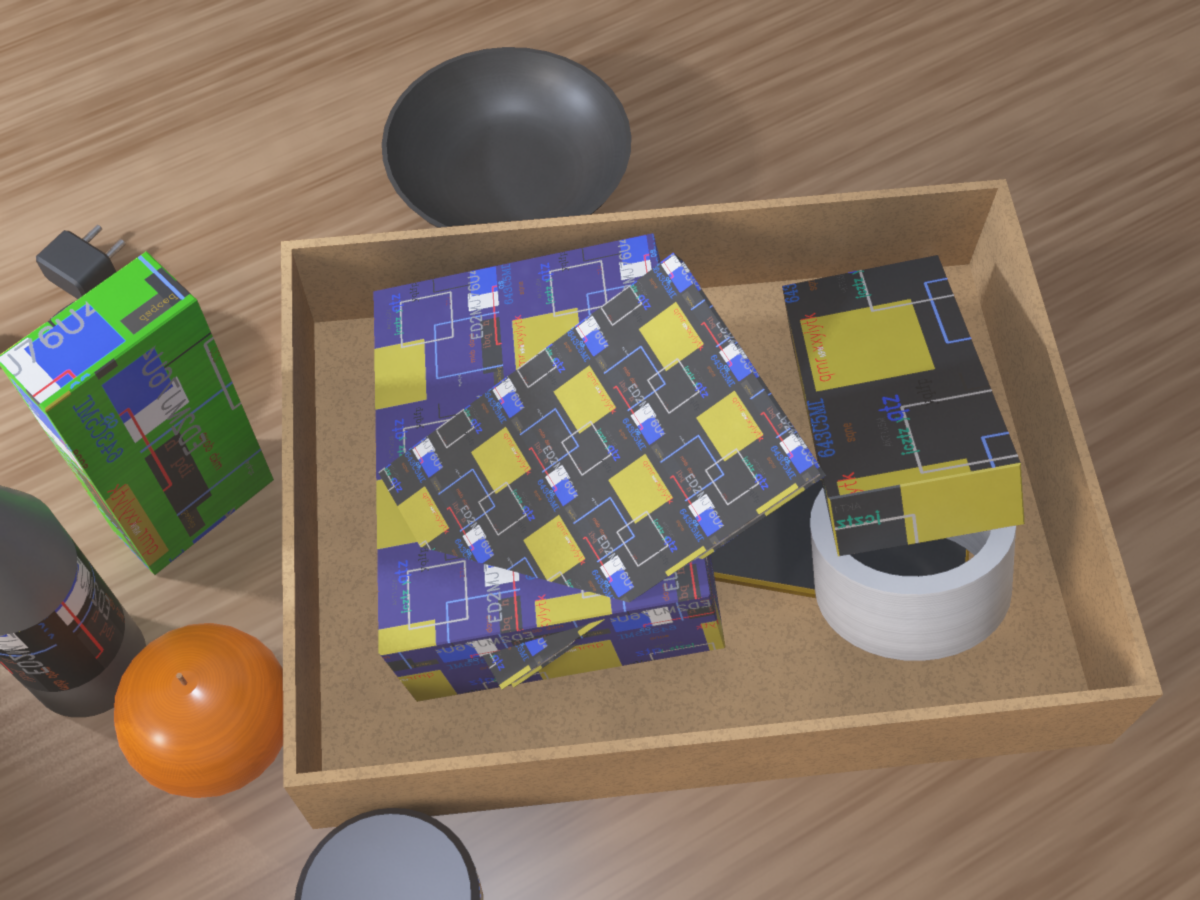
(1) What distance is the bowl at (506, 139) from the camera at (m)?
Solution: 0.912 meters
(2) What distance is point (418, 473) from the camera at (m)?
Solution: 0.701 meters
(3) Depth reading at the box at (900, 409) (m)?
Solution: 0.708 meters
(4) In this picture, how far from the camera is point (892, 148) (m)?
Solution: 0.914 meters
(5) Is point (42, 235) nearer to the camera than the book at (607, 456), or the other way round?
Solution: the book at (607, 456)
